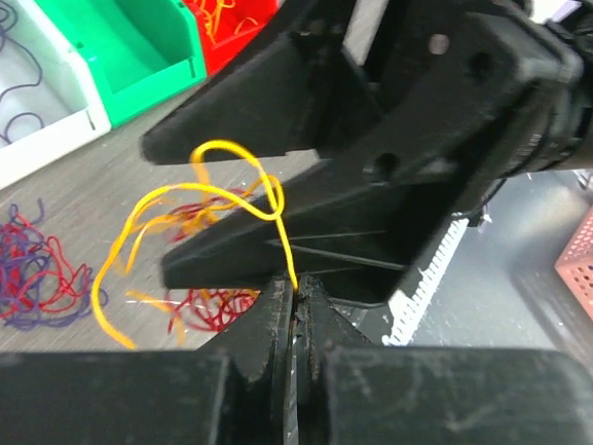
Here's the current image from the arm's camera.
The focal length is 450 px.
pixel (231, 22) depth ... 54.0 cm
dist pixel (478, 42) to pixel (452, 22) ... 2.7 cm
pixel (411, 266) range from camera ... 14.7 cm
